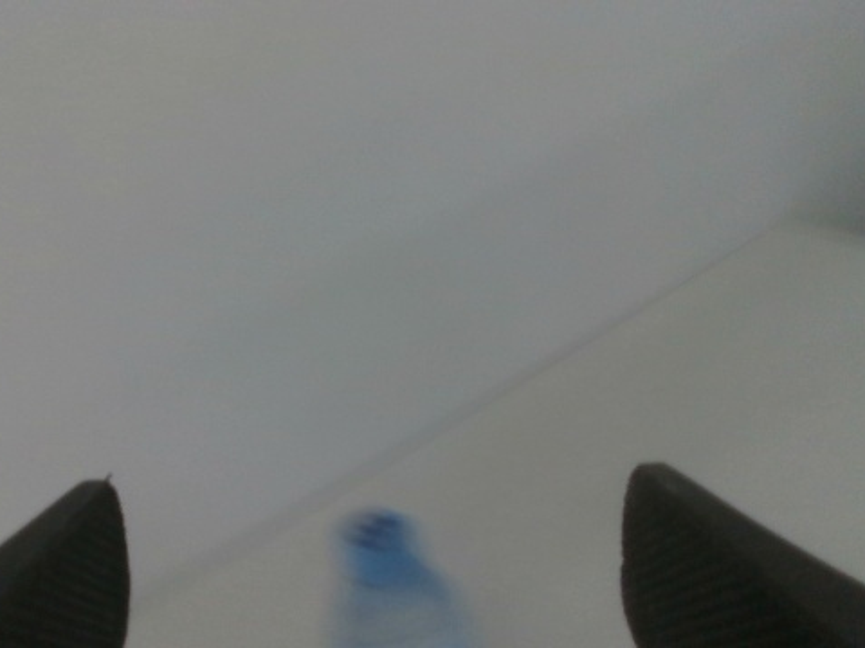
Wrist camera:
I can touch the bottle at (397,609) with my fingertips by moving 2 cm right, 17 cm down and 18 cm forward.
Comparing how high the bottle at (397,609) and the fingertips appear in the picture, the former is lower.
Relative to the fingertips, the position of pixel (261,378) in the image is higher.
